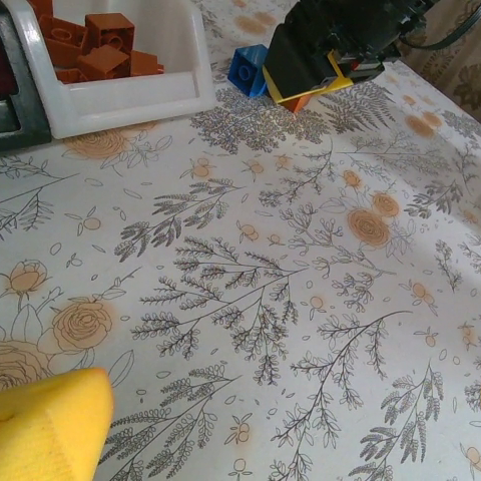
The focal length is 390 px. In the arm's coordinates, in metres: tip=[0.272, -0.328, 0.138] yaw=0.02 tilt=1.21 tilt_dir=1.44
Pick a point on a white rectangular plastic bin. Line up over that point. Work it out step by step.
White rectangular plastic bin: pixel (168, 25)
Spot straight below the gripper: (201, 478)
Offset right in the picture ≈ -0.080 m
Offset up in the picture ≈ 0.279 m
Picture right, in the arm's axes = (cos(yaw), sin(yaw)) = (cos(0.02), sin(0.02)) = (1.000, 0.020)
Picture up, in the arm's axes = (-sin(yaw), cos(yaw)) = (-0.020, 1.000)
Move = offset right × picture right + offset up × picture up = -0.080 × (1.000, 0.020) + 0.279 × (-0.020, 1.000) = (-0.086, 0.277) m
Goal = tip + move = (0.272, -0.328) + (-0.086, 0.277) = (0.186, -0.051) m
Distance to move = √((-0.086)² + 0.277²) = 0.290 m
Lined up before moving (within 0.02 m)? 0.290 ≥ 0.02, so no
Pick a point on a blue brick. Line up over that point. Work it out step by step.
Blue brick: pixel (247, 72)
Spot straight below the gripper: (201, 478)
Offset right in the picture ≈ -0.011 m (as if seen from straight overhead; perspective puts the point's pixel right of the landing spot)
Offset up in the picture ≈ 0.335 m
Picture right, in the arm's axes = (cos(yaw), sin(yaw)) = (cos(0.02), sin(0.02)) = (1.000, 0.020)
Picture up, in the arm's axes = (-sin(yaw), cos(yaw)) = (-0.020, 1.000)
Move = offset right × picture right + offset up × picture up = -0.011 × (1.000, 0.020) + 0.335 × (-0.020, 1.000) = (-0.018, 0.335) m
Goal = tip + move = (0.272, -0.328) + (-0.018, 0.335) = (0.254, 0.007) m
Distance to move = √((-0.018)² + 0.335²) = 0.335 m
Lined up before moving (within 0.02 m)? 0.335 ≥ 0.02, so no
